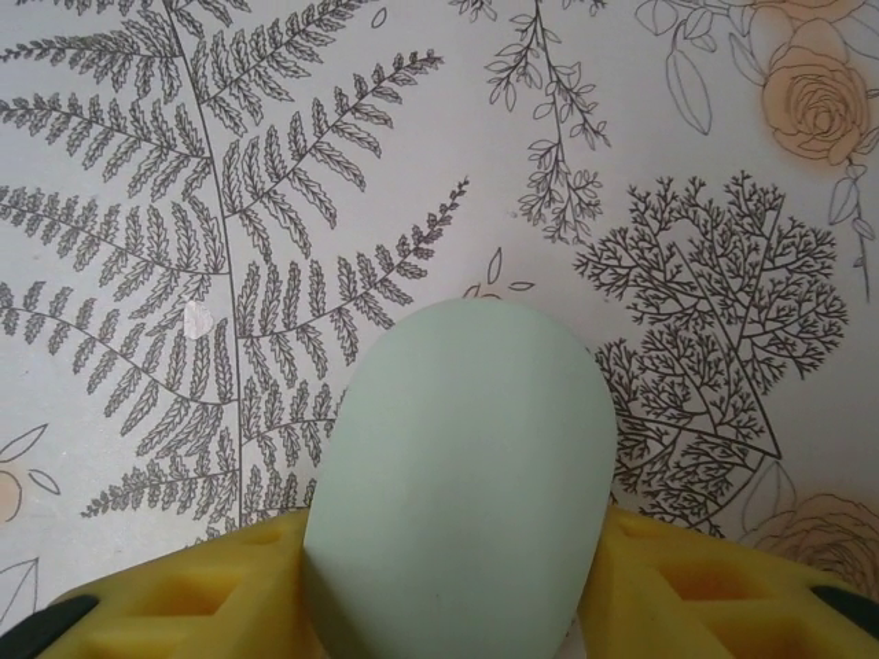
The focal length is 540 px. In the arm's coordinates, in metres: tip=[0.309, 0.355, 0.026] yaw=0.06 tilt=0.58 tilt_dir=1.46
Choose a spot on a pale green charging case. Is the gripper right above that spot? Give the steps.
Pale green charging case: at (467, 455)
Going straight down, the gripper lands at: (450, 533)
Offset right in the image ≈ 0.001 m
Offset up in the image ≈ 0.014 m
Image right, in the arm's axes = (cos(yaw), sin(yaw)) = (cos(0.06), sin(0.06)) = (0.998, 0.060)
Image up, in the arm's axes = (-sin(yaw), cos(yaw)) = (-0.060, 0.998)
Move = offset right × image right + offset up × image up = 0.001 × (0.998, 0.060) + 0.014 × (-0.060, 0.998) = (0.000, 0.014) m
Goal = tip + move = (0.309, 0.355) + (0.000, 0.014) = (0.309, 0.369) m
Length of the move = √(0.000² + 0.014²) = 0.014 m
Lined up (within 0.02 m)? 0.014 < 0.02, so yes
